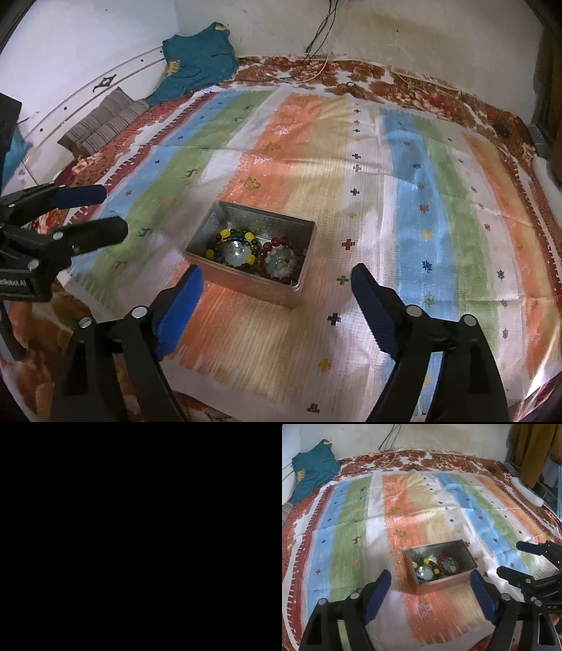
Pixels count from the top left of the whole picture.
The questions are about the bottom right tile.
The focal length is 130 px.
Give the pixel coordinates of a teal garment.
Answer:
(313, 468)

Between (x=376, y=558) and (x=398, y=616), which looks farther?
(x=376, y=558)

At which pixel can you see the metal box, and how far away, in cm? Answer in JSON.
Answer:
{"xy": [466, 553], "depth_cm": 28.9}

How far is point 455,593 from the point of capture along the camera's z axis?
0.270 meters

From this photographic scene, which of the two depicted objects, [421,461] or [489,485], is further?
[421,461]

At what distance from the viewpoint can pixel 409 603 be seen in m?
0.245

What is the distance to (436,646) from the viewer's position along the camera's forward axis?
0.532 ft

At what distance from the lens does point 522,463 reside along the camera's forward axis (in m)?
0.775

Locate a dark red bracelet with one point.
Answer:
(448, 566)

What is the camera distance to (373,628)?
0.618 ft

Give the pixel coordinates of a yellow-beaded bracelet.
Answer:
(425, 568)

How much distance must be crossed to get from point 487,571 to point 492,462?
1.190 metres

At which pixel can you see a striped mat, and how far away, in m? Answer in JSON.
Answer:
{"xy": [407, 519], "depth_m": 0.416}

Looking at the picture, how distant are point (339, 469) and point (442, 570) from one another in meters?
0.951

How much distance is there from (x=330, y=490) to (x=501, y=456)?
161.0 centimetres

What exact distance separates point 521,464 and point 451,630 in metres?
1.467

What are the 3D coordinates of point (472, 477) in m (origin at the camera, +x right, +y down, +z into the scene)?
(0.361, -0.437, 0.780)

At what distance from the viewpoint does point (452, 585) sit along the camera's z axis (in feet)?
0.900

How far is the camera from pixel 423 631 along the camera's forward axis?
0.197 m

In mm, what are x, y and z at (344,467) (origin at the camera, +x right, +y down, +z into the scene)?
(-572, -511, 682)

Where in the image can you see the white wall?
[448,428]

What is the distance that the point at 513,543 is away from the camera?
1.312 feet

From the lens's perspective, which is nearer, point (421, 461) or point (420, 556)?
point (420, 556)
